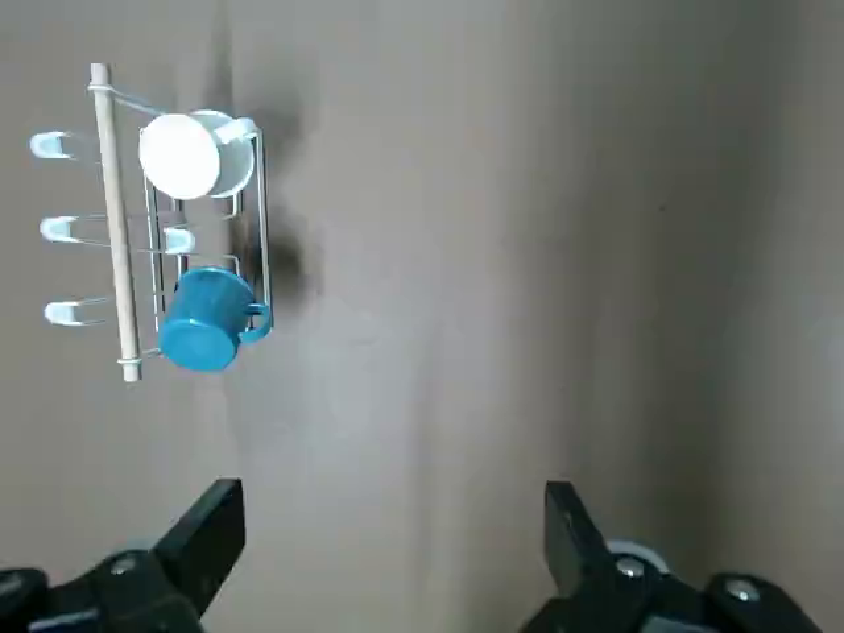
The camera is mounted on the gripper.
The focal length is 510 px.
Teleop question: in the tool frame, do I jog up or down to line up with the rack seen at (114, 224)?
up
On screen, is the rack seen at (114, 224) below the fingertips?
no
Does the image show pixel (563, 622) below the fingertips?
yes
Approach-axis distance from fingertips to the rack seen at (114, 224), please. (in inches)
9.7
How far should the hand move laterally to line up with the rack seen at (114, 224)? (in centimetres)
left 23.6
